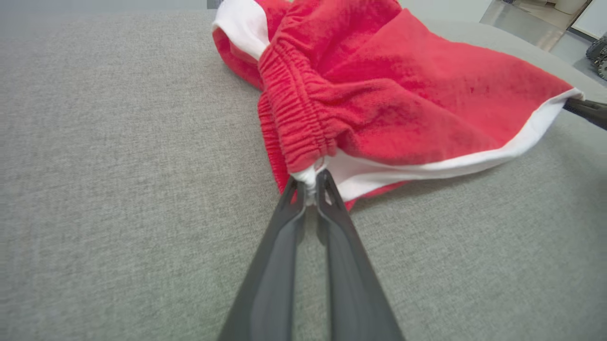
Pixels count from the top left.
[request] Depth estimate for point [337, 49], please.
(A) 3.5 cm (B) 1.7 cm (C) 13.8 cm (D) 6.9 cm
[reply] (C) 13.8 cm
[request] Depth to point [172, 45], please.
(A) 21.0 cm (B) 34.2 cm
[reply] (A) 21.0 cm
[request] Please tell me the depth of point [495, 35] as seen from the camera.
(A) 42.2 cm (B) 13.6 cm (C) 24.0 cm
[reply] (A) 42.2 cm
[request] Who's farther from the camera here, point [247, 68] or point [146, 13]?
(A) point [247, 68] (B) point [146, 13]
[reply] (B) point [146, 13]
